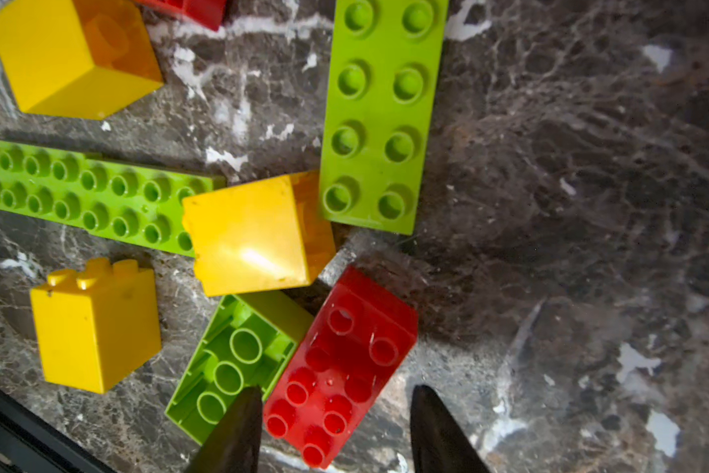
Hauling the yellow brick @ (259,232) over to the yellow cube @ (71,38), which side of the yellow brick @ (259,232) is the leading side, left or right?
left

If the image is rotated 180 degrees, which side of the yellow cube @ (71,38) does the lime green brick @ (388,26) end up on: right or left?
left

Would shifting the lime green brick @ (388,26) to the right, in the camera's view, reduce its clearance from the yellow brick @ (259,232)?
no

